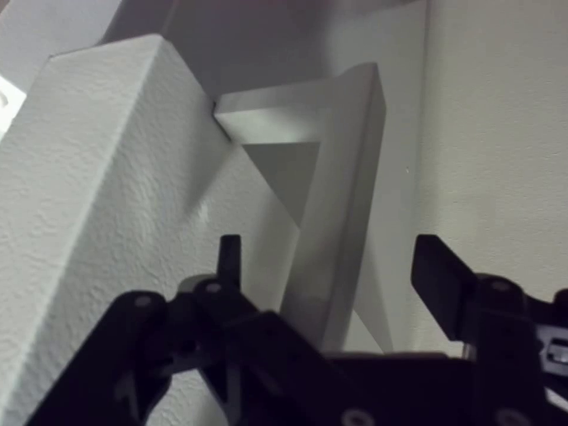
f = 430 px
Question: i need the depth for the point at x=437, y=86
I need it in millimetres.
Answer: 1100 mm

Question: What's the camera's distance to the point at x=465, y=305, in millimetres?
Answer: 135 mm

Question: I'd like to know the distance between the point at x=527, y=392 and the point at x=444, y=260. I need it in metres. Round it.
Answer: 0.07 m

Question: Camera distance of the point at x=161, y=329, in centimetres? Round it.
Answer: 11 cm

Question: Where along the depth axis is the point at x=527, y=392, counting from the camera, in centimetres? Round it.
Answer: 8 cm

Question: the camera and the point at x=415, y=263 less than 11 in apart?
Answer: yes

